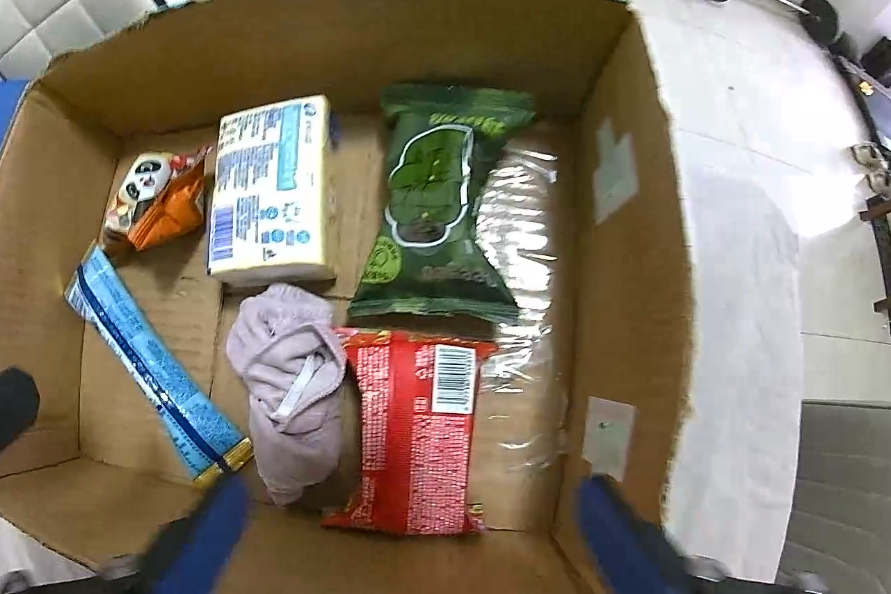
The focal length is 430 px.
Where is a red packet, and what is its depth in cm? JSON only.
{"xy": [415, 383], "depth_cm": 18.3}
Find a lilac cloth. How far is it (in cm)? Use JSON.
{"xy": [284, 348], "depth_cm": 17.9}
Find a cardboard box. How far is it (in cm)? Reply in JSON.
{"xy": [94, 477], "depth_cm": 19.8}
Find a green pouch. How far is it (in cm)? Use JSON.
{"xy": [427, 263], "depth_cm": 17.8}
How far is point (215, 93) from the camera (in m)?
0.192
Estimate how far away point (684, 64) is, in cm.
22.7
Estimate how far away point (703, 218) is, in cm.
21.4
